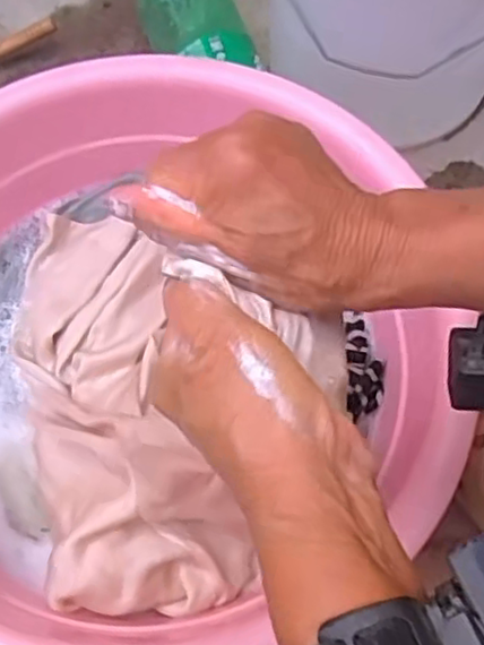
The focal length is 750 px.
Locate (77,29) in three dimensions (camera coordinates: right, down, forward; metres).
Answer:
(-0.199, -0.351, 0.888)

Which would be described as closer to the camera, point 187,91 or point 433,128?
point 187,91

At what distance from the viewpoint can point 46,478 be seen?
0.591 meters

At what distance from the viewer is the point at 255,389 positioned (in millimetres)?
279

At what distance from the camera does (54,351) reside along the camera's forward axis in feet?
2.118

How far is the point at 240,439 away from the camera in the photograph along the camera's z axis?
10.83 inches

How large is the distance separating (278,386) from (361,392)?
0.355 m

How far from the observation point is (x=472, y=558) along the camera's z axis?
26.2cm

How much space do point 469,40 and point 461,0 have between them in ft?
0.173

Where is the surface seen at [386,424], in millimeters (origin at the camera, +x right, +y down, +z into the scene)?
(112, 81, 609)

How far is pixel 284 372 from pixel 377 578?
78 millimetres

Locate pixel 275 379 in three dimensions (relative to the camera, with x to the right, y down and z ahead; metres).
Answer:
(0.012, 0.021, 0.281)

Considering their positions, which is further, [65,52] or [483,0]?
[65,52]

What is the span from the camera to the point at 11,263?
68.1 cm

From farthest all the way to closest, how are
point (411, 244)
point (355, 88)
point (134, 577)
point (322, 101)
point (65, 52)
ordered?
point (65, 52)
point (355, 88)
point (322, 101)
point (134, 577)
point (411, 244)

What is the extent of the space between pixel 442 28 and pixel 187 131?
0.234m

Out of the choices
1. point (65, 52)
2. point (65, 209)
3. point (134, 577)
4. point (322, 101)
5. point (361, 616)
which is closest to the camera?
point (361, 616)

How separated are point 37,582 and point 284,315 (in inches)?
14.48

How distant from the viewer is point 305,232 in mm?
302

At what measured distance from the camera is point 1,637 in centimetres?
46.6

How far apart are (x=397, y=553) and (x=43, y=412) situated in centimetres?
40.5

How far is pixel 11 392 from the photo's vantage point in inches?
25.03
